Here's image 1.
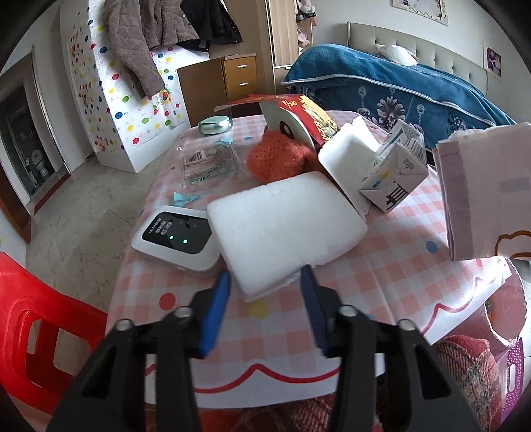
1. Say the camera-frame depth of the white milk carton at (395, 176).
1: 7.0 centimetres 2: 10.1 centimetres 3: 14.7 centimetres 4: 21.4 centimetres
3
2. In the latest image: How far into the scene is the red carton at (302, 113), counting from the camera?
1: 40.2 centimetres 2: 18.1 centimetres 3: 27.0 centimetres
2
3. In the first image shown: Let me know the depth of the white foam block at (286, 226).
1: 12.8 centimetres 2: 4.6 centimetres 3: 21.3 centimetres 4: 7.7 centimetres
1
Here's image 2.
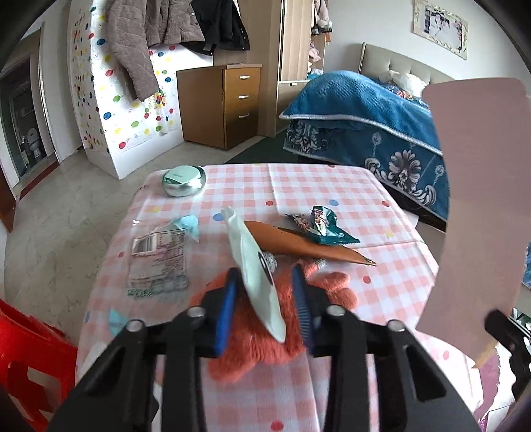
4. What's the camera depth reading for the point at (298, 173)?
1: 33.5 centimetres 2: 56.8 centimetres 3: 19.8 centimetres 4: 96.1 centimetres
1
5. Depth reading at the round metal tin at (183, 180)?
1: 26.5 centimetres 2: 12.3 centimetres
1
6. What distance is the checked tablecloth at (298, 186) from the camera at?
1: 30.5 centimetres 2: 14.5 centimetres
1
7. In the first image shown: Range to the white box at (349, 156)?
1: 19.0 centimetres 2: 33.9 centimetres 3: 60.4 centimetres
1
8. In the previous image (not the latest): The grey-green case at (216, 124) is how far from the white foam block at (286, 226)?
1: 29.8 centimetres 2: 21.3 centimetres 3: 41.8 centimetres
1
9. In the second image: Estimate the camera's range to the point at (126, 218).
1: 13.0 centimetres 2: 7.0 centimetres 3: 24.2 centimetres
3
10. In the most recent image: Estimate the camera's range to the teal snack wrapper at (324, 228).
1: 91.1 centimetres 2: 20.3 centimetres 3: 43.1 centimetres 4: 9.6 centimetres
2
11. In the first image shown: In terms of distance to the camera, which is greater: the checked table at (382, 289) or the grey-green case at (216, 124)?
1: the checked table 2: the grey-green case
2
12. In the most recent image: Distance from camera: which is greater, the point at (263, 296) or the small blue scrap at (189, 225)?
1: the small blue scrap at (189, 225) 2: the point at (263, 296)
1
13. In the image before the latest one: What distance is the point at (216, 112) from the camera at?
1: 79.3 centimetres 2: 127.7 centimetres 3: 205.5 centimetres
2
